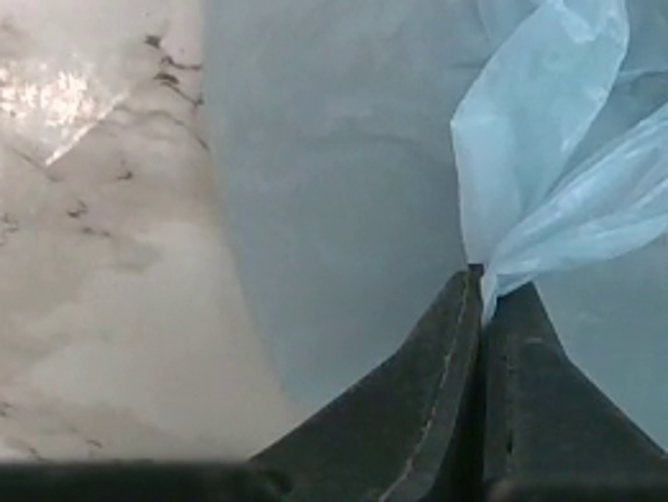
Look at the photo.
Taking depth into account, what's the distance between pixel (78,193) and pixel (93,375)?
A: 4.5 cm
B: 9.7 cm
A
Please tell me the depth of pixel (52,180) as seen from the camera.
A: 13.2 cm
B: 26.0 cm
B
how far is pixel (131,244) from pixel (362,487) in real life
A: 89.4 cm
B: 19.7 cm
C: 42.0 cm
B
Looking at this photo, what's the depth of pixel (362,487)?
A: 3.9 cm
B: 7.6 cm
B
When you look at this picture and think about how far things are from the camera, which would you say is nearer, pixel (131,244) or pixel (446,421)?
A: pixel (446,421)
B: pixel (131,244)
A
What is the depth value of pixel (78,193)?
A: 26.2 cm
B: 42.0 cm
A
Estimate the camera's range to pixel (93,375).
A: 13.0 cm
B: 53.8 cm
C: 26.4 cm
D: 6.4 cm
C
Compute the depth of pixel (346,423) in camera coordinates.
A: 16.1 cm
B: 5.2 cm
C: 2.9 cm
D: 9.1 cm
D
